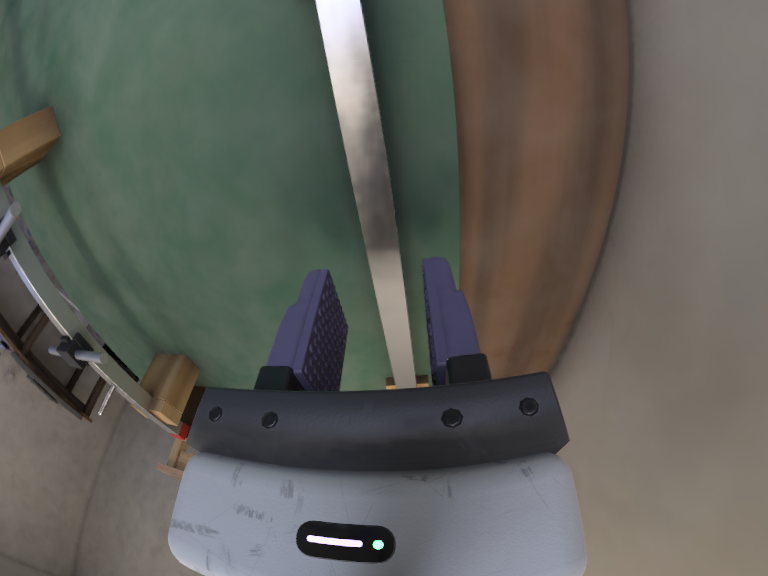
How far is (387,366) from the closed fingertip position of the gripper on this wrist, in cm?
14.0

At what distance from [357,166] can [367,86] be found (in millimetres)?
37

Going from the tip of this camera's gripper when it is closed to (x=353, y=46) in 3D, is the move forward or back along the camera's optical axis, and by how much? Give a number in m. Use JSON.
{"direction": "back", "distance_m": 0.043}

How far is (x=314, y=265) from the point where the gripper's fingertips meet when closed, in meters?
0.07

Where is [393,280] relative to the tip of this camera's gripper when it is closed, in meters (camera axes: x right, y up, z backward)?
(0.007, 0.008, -0.036)

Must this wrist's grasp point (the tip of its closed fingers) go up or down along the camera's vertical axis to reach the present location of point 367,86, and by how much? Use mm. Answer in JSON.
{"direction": "up", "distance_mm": 87}

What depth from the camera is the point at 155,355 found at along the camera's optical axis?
0.27 metres

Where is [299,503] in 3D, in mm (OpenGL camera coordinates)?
(-17, -43, -46)

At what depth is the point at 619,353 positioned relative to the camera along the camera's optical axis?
0.17 m

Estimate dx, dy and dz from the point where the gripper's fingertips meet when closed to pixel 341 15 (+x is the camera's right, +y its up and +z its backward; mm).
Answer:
(-16, 113, 52)

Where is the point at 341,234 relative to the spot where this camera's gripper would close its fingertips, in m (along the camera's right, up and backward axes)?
(-0.024, 0.035, -0.037)

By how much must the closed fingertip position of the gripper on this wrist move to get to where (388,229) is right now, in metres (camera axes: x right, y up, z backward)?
(0.003, 0.034, -0.014)

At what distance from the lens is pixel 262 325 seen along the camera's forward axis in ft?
0.73

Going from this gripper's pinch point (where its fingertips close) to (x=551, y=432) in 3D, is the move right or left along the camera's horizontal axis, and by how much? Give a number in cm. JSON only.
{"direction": "right", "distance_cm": 3.7}

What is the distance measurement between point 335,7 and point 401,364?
22.7cm

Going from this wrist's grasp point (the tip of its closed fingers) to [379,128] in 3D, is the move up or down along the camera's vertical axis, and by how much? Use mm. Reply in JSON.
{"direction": "up", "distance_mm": 73}

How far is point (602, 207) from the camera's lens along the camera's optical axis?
0.16m

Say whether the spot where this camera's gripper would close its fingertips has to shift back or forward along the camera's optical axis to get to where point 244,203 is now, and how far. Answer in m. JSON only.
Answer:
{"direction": "forward", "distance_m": 0.023}

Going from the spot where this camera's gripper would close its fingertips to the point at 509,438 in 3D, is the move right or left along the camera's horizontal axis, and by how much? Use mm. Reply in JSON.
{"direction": "right", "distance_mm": 27}
